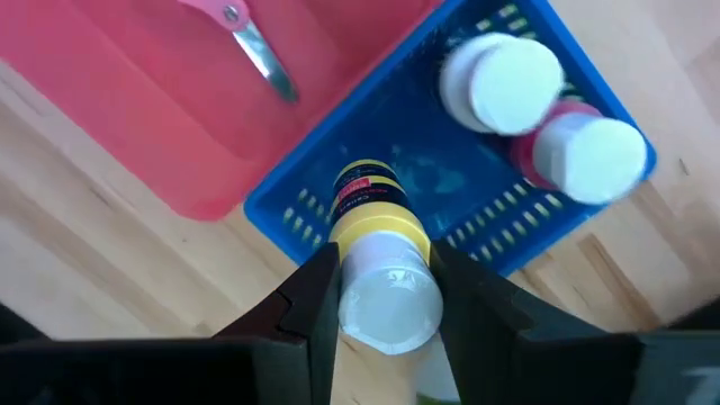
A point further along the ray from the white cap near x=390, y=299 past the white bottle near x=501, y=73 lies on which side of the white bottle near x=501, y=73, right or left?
right

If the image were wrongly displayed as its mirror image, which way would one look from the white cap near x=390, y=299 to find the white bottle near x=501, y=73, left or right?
left

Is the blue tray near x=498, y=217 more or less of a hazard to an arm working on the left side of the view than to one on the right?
less

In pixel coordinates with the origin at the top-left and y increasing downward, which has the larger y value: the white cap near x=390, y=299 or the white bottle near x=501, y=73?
the white cap

